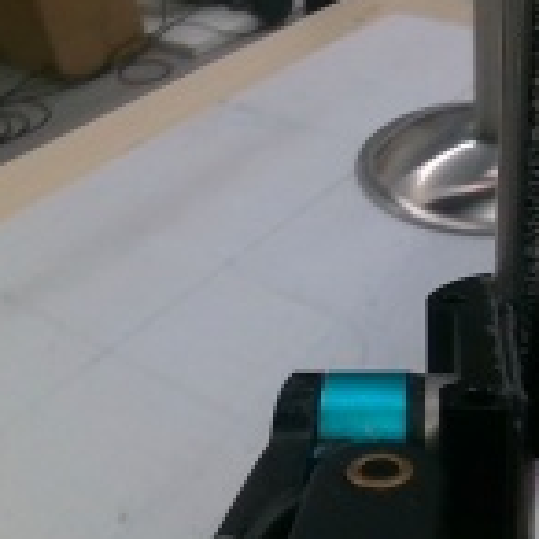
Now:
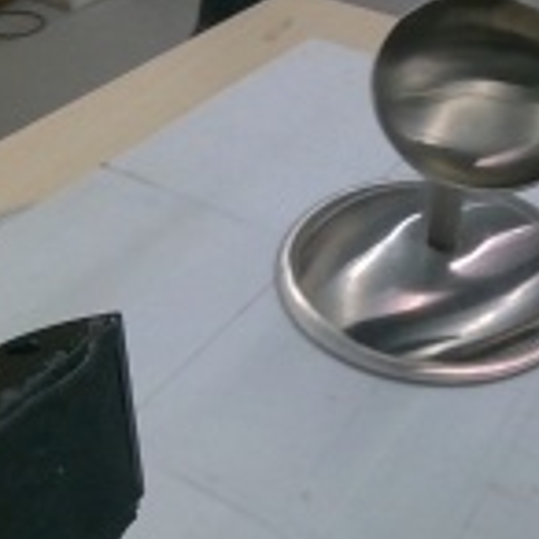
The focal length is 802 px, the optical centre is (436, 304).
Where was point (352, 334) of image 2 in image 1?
[419, 205]
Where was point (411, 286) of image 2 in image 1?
[466, 169]
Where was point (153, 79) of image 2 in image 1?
[261, 50]
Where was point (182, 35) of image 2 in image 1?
hidden
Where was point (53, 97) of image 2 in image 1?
hidden
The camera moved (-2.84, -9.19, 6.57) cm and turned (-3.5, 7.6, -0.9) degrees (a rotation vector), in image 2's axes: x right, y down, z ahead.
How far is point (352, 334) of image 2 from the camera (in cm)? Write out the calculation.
Same point in image 1: (419, 205)
Lens distortion: small
Corrected for the turn = (419, 205) rotated by (3.5, -7.6, 0.9) degrees = (313, 152)
Parallax in y = 152 - 334 = -182 px
Pixels from centre = 152 - 304 = -152 px
Depth = (focal length * move down - pixels from centre * move ahead) / parallax = (802 * (-9.19) - (-152) * 6.57) / (-182) = (-7370.38 - (-998.64)) / (-182) = -6371.74 / (-182) = 35.0 cm
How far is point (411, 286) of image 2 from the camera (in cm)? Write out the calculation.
Same point in image 1: (466, 169)
Lens distortion: small
Corrected for the turn = (466, 169) rotated by (3.5, -7.6, 0.9) degrees = (362, 117)
Parallax in y = 117 - 286 = -169 px
Pixels from centre = 117 - 304 = -187 px
Depth = (focal length * move down - pixels from centre * move ahead) / parallax = (802 * (-9.19) - (-187) * 6.57) / (-169) = (-7370.38 - (-1228.59)) / (-169) = -6141.79 / (-169) = 36.3 cm
